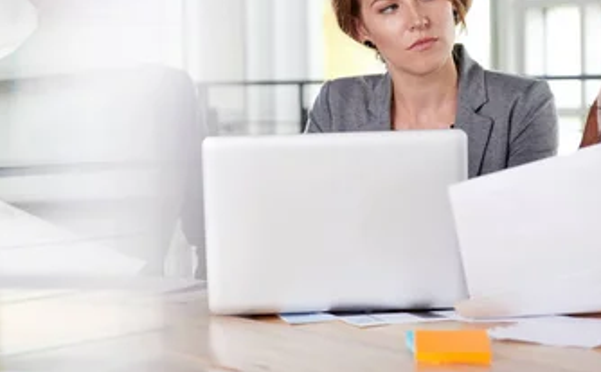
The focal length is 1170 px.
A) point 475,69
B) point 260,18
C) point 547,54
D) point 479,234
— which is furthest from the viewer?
point 547,54

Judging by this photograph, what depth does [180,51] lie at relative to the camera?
179 inches

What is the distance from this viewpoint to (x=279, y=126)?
533 cm

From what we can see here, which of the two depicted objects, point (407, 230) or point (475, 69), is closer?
point (407, 230)

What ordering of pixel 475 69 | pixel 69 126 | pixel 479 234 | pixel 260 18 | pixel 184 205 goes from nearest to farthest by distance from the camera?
pixel 479 234 < pixel 475 69 < pixel 69 126 < pixel 184 205 < pixel 260 18

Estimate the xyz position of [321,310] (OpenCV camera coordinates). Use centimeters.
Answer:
(3, 16, 151)

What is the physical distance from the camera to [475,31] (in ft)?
22.7

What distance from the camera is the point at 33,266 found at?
2.34 meters

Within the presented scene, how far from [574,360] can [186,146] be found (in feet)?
6.90

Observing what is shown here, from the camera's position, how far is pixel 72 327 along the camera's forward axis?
1552 millimetres

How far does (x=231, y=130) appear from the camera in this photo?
16.6 ft

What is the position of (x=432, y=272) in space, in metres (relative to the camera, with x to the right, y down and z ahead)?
(0.17, 0.11, 1.50)

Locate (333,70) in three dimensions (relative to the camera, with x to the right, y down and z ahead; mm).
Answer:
(175, -607, 6176)

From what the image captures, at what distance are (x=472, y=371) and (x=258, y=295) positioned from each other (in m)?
0.39

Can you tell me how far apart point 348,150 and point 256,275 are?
20 centimetres

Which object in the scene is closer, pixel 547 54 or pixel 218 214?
pixel 218 214

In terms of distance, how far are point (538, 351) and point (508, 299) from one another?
0.18 meters

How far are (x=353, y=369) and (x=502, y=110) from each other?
40.1 inches

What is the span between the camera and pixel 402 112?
2.23 meters

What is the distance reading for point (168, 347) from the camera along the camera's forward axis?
1356 millimetres

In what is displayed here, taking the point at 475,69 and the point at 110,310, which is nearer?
the point at 110,310

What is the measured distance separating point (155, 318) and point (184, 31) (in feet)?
10.9

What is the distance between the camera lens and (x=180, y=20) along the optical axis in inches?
182
